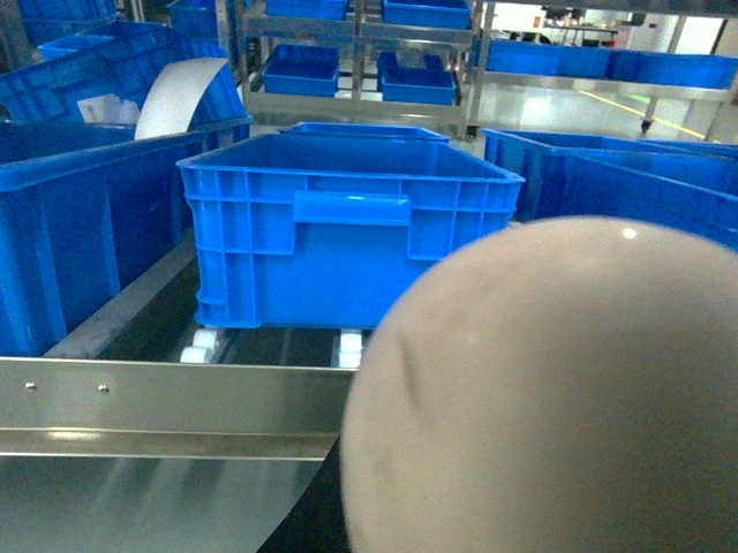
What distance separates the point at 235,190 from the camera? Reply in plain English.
The camera is separated from the point at 235,190 by 414 millimetres.
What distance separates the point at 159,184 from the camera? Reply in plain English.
The camera is separated from the point at 159,184 by 592 millimetres.
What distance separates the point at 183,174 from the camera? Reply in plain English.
The camera is separated from the point at 183,174 by 408 millimetres.
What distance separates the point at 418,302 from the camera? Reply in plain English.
The camera is separated from the point at 418,302 by 82 millimetres.
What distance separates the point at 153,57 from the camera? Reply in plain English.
The camera is separated from the point at 153,57 by 779 millimetres.
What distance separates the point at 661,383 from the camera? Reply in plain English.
The camera is separated from the point at 661,383 by 60 millimetres.
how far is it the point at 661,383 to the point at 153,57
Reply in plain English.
The vector from the point at 661,383 to the point at 153,57 has a length of 925 millimetres.
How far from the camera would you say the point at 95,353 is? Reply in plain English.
The point at 95,353 is at a depth of 390 millimetres.
